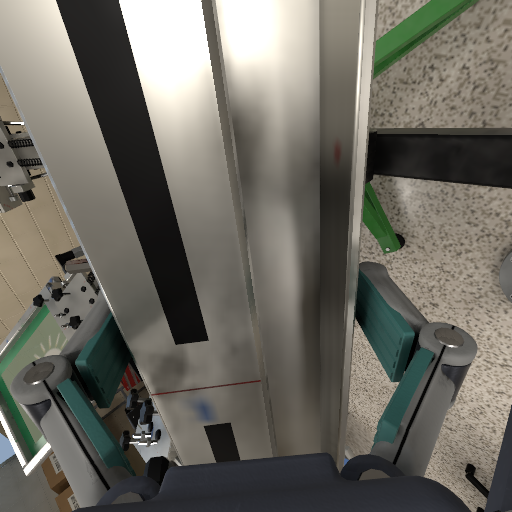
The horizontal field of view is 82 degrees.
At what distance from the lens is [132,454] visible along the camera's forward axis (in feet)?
13.031

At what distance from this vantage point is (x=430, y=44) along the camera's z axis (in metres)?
0.998

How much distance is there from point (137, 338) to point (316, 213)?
0.092m

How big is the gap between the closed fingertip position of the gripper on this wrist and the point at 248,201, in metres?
0.042

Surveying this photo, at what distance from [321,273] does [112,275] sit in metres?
0.098

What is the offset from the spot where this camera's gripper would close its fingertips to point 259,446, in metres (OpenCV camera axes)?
(0.006, 0.074, 0.005)

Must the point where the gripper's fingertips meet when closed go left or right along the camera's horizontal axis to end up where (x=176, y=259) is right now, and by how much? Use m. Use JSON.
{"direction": "left", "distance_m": 0.019}

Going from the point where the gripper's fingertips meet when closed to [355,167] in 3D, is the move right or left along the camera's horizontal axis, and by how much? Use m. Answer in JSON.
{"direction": "right", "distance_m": 0.034}

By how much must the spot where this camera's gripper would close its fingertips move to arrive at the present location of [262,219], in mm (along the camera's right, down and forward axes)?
(8, -34, 1)

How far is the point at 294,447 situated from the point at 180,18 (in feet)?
0.893

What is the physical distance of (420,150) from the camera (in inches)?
14.54

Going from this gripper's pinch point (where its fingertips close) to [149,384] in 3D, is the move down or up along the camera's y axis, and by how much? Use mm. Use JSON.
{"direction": "down", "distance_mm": 33}

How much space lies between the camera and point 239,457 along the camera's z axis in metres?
0.143

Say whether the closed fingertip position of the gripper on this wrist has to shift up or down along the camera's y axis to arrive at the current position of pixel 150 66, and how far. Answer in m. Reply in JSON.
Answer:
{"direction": "up", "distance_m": 0.058}

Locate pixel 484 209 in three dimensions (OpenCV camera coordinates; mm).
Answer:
(853, -174, 1091)

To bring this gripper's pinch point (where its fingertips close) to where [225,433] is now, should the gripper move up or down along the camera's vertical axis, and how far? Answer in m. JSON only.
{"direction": "down", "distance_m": 0.063}

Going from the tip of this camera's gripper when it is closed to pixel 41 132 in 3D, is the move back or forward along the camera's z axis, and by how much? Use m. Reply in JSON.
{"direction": "back", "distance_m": 0.067}

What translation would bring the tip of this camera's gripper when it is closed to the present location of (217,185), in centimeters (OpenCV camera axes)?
(-0.6, -3.6, -5.8)

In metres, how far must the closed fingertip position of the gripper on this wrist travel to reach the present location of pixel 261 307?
0.031

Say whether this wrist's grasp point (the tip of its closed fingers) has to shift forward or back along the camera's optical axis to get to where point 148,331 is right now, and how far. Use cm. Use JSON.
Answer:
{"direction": "back", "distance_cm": 3.5}
